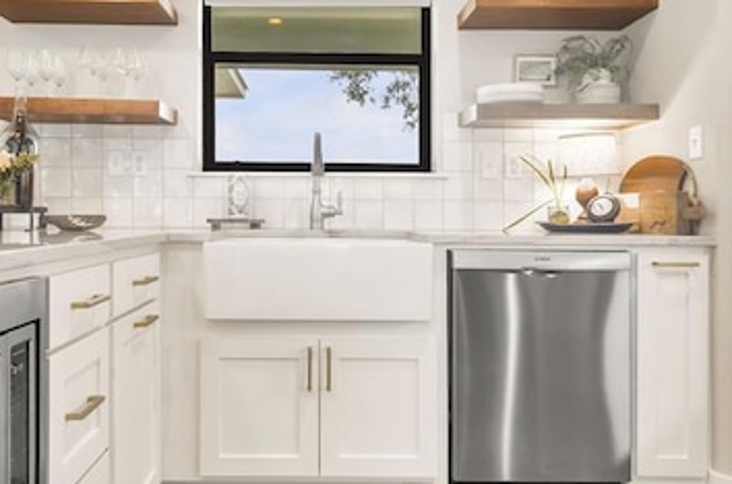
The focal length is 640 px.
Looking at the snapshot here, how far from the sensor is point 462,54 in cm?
288

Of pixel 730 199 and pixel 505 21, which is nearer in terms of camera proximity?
pixel 730 199

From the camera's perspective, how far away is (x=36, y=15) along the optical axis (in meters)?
2.57

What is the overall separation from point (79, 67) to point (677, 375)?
2611 millimetres

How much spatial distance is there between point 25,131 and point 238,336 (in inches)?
36.9

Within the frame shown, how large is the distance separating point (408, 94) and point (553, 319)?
130cm

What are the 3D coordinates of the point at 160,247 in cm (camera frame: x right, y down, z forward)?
(-71, 1, 215)

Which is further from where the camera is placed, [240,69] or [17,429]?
[240,69]

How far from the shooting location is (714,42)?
7.43ft

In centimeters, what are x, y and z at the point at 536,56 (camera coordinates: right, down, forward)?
(76, -84, 288)

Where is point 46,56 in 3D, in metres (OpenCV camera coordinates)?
(-1.31, -0.76, 2.47)

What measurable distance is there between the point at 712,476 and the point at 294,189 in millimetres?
1873

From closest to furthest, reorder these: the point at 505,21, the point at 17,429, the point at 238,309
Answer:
the point at 17,429 < the point at 238,309 < the point at 505,21

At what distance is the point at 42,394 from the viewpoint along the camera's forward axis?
1.19 metres

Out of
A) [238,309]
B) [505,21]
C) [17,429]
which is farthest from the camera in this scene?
[505,21]

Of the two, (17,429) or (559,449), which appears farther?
(559,449)

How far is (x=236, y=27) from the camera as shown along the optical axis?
287 centimetres

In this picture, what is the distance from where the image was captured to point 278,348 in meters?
2.16

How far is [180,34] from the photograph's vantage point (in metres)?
2.75

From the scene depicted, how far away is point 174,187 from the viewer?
2785 millimetres

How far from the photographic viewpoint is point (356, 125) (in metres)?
2.98

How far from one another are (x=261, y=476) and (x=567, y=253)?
128 cm

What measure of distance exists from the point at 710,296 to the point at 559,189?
81 centimetres
